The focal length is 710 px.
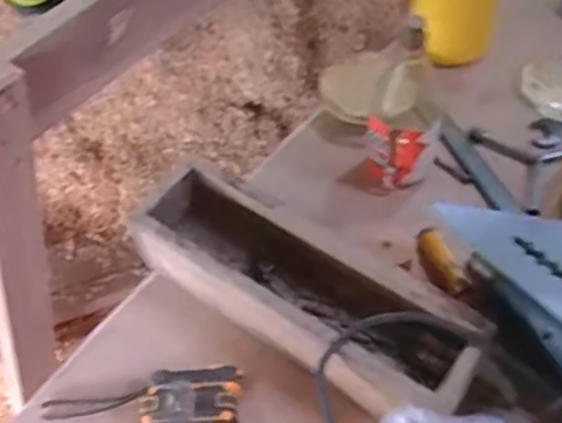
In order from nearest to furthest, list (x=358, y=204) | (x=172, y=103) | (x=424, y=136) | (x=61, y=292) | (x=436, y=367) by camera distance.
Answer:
(x=436, y=367)
(x=424, y=136)
(x=358, y=204)
(x=61, y=292)
(x=172, y=103)

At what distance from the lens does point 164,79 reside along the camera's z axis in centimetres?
147.5

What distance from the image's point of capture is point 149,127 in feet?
4.931

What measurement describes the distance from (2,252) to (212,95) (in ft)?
1.928

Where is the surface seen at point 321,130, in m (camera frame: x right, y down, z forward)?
(0.045, -0.090, 0.794)

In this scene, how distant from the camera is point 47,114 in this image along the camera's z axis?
102.0 centimetres

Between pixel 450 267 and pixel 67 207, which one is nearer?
pixel 450 267

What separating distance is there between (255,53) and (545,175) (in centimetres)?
83.2

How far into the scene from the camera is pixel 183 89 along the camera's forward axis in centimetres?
144.0

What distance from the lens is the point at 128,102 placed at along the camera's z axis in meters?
1.538

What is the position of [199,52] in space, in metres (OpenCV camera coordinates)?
(-0.169, -0.331, 1.486)

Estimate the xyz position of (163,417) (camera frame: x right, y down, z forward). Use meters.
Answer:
(-0.093, 0.163, 0.565)

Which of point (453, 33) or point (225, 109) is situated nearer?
point (453, 33)

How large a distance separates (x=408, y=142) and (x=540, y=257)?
183 millimetres

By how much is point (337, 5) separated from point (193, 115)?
1.531 ft

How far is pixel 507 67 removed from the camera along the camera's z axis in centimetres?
81.9

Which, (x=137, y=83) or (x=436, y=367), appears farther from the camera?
(x=137, y=83)

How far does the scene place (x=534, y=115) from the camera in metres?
0.786

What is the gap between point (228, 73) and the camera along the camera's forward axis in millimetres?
1460

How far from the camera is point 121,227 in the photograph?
1.416 meters

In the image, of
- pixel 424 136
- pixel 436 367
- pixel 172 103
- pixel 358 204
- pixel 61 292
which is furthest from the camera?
pixel 172 103

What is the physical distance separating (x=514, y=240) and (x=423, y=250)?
11.7 cm

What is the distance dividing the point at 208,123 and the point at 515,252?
1.023m
